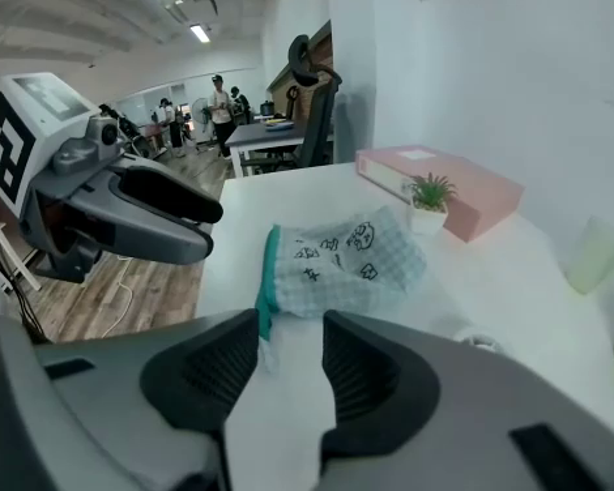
deeper of pixel (153,304) and pixel (299,307) - Pixel (153,304).
pixel (352,77) camera distance - 0.619m.
lens-to-pixel (370,287) distance - 0.189m.
pixel (169,251) z-depth - 0.111m.
pixel (265,338) depth estimate - 0.174m.
pixel (339,109) depth (from camera) - 0.821m.
pixel (299,307) ↔ pixel (153,304) distance - 1.265m.
